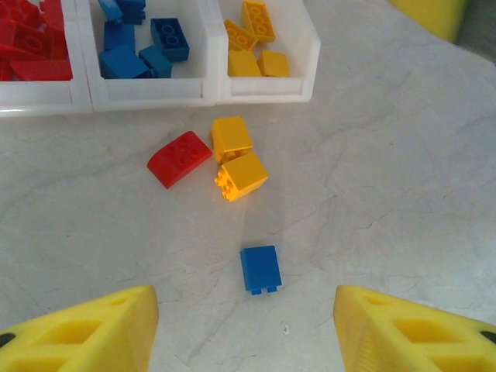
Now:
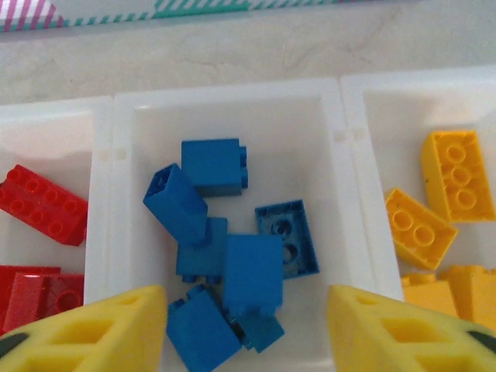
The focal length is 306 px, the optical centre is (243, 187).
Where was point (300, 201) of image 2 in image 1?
[176, 19]
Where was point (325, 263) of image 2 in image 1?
[190, 35]
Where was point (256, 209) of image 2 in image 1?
[152, 19]
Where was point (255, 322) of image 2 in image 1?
[155, 59]
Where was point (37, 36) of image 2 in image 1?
out of view
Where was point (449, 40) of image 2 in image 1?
out of view
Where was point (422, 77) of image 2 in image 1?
out of view
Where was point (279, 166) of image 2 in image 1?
[163, 12]
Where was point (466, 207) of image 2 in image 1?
[261, 32]
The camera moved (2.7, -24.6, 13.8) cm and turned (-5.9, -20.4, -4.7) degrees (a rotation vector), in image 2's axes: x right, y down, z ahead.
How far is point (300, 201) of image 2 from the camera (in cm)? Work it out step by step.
Match in image 1: (176, 19)
Lens distortion: small
Corrected for the turn = (176, 19) rotated by (5.9, 20.4, 4.7) degrees = (302, -24)
Parallax in y = -24 - 201 = -225 px
Pixels from centre = -24 - 187 = -211 px
Depth = (focal length × move down - pixels from centre × move ahead) / parallax = (306 × (-24.6) - (-211) × 13.8) / (-225) = (-7527.6 - (-2911.8)) / (-225) = -4615.8 / (-225) = 20.5 cm
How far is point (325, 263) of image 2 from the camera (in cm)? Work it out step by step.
Match in image 1: (190, 35)
Lens distortion: small
Corrected for the turn = (190, 35) rotated by (5.9, 20.4, 4.7) degrees = (315, -8)
Parallax in y = -8 - 263 = -271 px
Pixels from centre = -8 - 187 = -195 px
Depth = (focal length × move down - pixels from centre × move ahead) / parallax = (306 × (-24.6) - (-195) × 13.8) / (-271) = (-7527.6 - (-2691)) / (-271) = -4836.6 / (-271) = 17.8 cm
